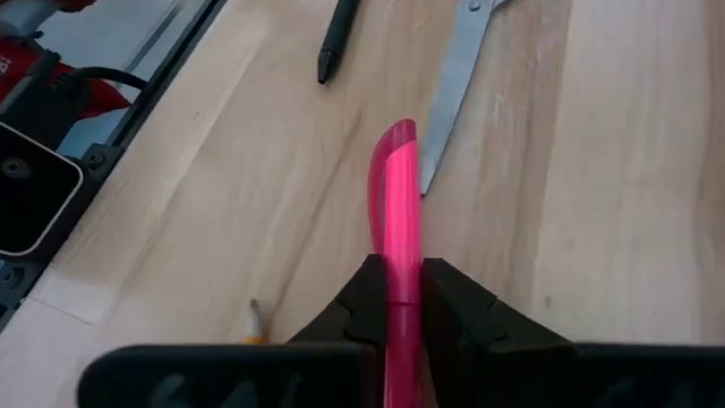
- pixel [674, 33]/pixel [104, 206] closer to camera: pixel [674, 33]
- depth at pixel [246, 172]: 0.12 metres
- pixel [116, 295] range from camera: 0.12 metres
- pixel [272, 54]-pixel [603, 195] closer to camera: pixel [603, 195]
- pixel [420, 221] depth value: 0.10 metres
